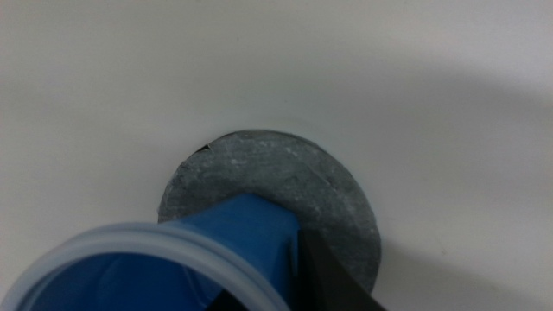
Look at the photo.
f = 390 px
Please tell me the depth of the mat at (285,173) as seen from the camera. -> 5.7 inches
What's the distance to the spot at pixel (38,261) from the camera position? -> 7.2 inches
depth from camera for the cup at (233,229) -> 5.3 inches
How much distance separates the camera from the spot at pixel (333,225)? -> 5.7 inches
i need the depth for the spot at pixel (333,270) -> 3.5 inches
